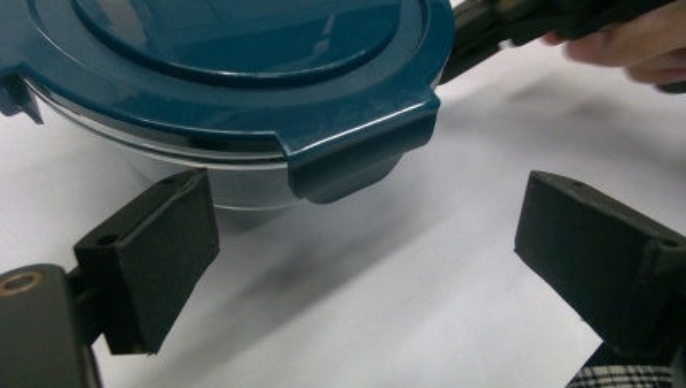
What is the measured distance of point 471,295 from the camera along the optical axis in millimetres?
143

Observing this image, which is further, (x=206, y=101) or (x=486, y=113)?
(x=486, y=113)

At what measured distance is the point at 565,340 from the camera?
140 millimetres

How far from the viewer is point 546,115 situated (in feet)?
0.70

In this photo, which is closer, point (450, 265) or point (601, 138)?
point (450, 265)

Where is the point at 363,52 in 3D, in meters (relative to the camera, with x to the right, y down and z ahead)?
(0.006, -0.044, 0.109)

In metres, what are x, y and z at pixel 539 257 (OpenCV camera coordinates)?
(0.050, 0.016, 0.090)

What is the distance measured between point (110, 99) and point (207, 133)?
0.03m

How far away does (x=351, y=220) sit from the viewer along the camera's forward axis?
15.1 centimetres

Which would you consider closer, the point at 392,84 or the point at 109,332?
the point at 109,332

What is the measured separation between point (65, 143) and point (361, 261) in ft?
0.44

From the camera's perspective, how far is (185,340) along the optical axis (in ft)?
0.38

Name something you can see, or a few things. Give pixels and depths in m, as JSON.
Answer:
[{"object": "round blue-lidded container", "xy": [245, 73], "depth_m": 0.097}]

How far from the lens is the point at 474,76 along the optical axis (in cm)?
22.0

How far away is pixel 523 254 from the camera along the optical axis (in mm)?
95

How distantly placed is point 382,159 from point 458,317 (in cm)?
7.6

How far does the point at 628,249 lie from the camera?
0.222 feet

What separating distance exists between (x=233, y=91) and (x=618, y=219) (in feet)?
0.31
